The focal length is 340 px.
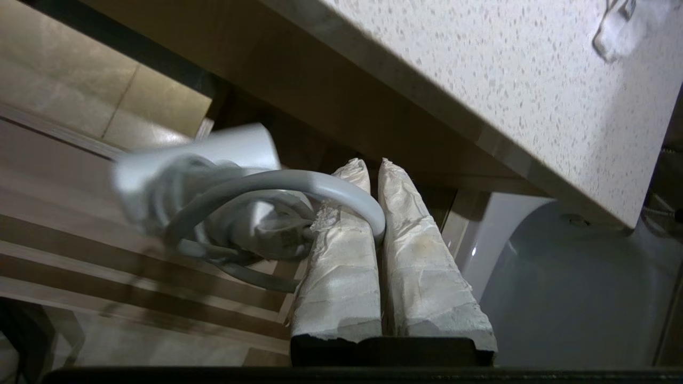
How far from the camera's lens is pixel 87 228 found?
2.105 feet

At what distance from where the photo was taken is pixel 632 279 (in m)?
0.904

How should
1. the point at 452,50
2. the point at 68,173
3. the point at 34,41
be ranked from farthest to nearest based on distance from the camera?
the point at 34,41 → the point at 68,173 → the point at 452,50

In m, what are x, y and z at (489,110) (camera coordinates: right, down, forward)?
(0.100, -0.055, 0.233)

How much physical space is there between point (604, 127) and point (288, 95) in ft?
1.079

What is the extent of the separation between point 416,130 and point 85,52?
0.902m

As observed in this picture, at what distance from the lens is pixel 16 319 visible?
2.299ft

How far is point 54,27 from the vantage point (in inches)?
32.15

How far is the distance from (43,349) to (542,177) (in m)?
1.075

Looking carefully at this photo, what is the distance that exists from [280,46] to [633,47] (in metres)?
0.317

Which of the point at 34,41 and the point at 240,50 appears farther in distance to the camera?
the point at 34,41

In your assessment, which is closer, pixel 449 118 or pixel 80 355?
pixel 449 118

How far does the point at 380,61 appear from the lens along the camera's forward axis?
0.672 feet

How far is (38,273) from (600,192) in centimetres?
81.4

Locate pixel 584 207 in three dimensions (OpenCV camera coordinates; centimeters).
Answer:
(23.3, 1.5, 32.9)

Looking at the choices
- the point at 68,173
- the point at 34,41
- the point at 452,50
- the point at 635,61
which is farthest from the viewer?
the point at 34,41

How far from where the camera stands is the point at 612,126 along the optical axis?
0.315m

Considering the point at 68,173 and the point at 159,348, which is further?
the point at 159,348

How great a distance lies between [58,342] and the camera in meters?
0.850

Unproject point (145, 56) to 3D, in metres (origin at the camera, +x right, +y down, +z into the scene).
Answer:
(-0.414, -0.286, 0.720)

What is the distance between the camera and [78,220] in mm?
634

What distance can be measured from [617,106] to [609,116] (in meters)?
0.016

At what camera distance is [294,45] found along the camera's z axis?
0.271 meters
